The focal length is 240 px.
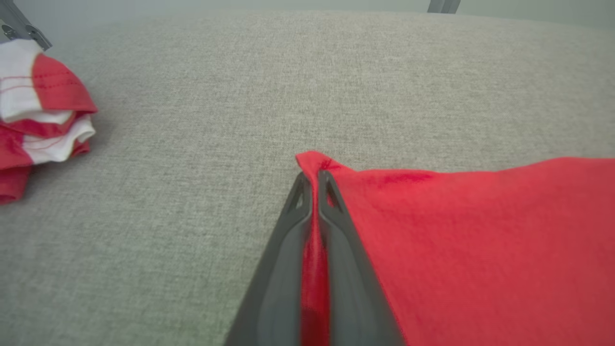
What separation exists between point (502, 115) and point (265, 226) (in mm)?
141

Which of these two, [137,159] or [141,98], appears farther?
[141,98]

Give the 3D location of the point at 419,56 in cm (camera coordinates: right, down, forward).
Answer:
(7.8, -7.6, 16.2)

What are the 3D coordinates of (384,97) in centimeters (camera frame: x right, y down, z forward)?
(4.6, -4.0, 13.9)

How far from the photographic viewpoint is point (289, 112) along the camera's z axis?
133 millimetres

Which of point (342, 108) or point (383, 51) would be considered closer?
point (342, 108)

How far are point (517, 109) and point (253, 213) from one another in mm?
156

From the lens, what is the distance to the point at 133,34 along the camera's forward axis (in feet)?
0.654

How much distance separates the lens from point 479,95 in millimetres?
138

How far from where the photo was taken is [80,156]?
0.393ft

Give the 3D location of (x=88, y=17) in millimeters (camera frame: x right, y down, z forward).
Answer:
(-501, -341, 508)

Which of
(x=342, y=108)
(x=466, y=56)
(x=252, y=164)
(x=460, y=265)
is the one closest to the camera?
(x=460, y=265)

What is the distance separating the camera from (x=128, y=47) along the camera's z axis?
0.610ft

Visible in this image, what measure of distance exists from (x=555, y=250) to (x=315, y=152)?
0.105 meters

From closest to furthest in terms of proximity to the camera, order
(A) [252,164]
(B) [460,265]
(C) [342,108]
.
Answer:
(B) [460,265]
(A) [252,164]
(C) [342,108]

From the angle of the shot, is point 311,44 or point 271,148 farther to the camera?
point 311,44

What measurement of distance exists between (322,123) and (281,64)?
63 millimetres

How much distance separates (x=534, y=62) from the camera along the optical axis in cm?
15.8

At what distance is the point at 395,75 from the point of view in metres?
0.151

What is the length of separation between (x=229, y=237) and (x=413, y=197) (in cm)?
7.9

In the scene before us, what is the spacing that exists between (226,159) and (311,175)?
1.71 inches

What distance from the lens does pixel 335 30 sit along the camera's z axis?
187mm

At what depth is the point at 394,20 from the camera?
195mm
